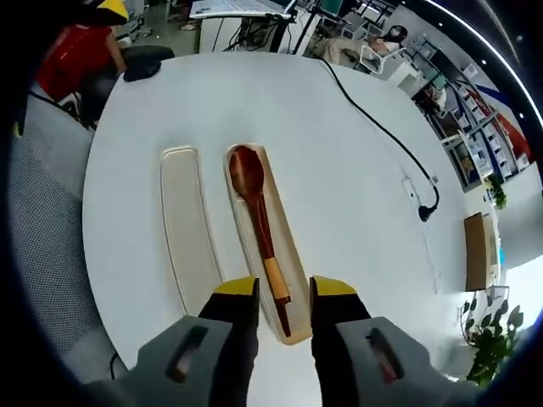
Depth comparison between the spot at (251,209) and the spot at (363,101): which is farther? The spot at (363,101).
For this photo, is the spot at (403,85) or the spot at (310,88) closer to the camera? The spot at (310,88).
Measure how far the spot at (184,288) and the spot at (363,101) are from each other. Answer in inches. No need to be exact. 22 inches.
